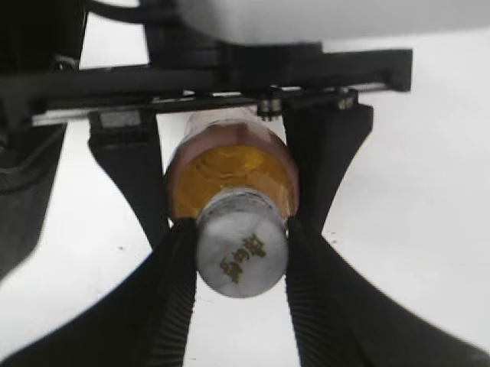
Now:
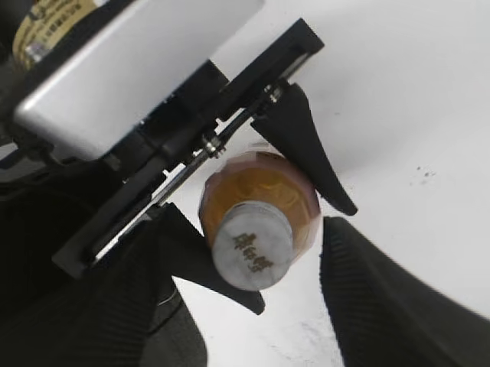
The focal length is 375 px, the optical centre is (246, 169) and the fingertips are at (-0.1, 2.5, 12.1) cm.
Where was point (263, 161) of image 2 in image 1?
[278, 151]
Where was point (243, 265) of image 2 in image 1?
[226, 268]
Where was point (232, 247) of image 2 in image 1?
[229, 246]
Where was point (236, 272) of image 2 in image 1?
[217, 272]
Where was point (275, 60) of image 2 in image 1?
[363, 71]
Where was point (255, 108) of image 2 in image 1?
[323, 101]
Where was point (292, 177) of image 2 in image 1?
[294, 182]
